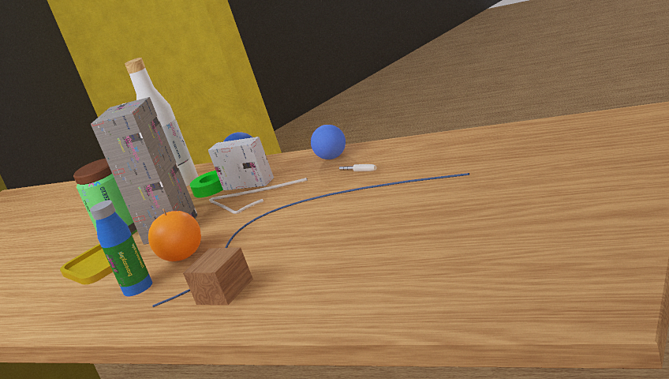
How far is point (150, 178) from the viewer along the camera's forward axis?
4.143ft

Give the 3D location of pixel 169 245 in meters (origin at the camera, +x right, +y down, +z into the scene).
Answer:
(-0.227, 0.077, 1.179)

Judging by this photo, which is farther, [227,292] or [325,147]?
[325,147]

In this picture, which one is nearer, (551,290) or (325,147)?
(551,290)

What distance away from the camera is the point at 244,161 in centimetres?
138.0

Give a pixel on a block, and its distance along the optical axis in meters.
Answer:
[218,276], 1.035 meters

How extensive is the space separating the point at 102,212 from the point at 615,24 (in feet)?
12.93

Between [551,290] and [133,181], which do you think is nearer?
[551,290]

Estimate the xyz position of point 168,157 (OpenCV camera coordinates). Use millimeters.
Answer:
(-251, -48, 1302)

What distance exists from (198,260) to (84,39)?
2.97 metres

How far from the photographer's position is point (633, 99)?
3.51 m

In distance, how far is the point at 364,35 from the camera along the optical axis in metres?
5.01

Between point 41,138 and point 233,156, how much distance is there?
8.851ft

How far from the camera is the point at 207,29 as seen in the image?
11.527 ft

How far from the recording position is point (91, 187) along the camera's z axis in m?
1.32

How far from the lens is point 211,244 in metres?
1.24

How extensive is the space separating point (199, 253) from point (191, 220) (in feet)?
0.17

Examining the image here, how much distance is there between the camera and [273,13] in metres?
4.57
